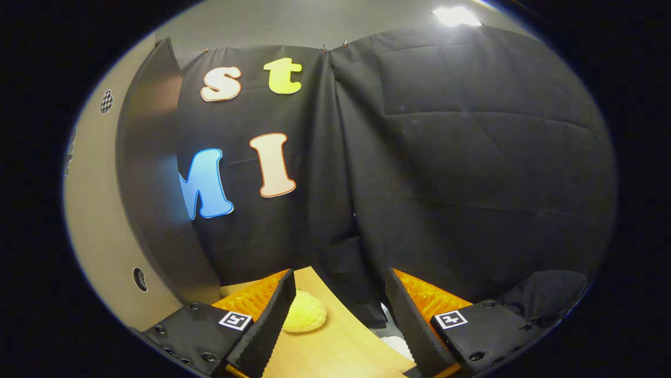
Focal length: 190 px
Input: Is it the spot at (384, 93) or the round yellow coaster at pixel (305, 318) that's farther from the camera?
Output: the spot at (384, 93)
